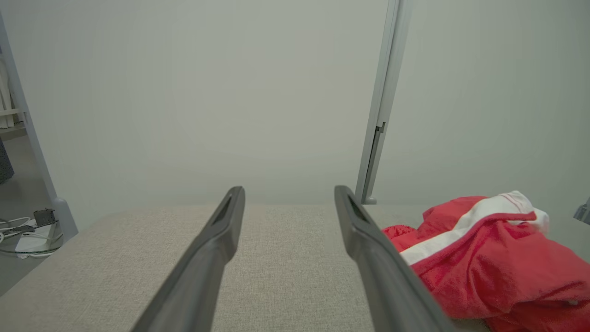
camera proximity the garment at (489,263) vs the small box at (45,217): the garment
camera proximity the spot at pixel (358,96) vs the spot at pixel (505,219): the spot at pixel (505,219)
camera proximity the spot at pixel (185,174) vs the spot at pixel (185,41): the spot at pixel (185,41)
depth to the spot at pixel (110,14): 51.4 cm
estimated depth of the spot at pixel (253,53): 58.7 cm
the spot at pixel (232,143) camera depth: 67.1 cm
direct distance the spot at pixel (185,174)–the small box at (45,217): 70.5 cm
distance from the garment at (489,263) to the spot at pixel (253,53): 62.6 cm
